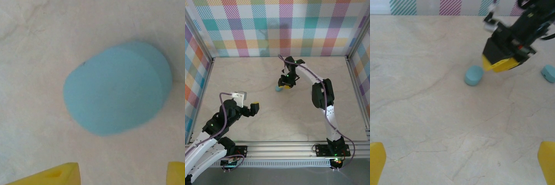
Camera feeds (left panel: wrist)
### Let me know the length of the charging case seen at (117, 87). I need it in cm. Format: JSON
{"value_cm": 5.9}

### Looking at the charging case seen at (117, 87), how wide is it? I need it in cm. Format: JSON
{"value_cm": 3.8}

### How far away does the charging case seen at (117, 87) sit from the point where this was shot? I need it in cm. Format: JSON
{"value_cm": 9.8}

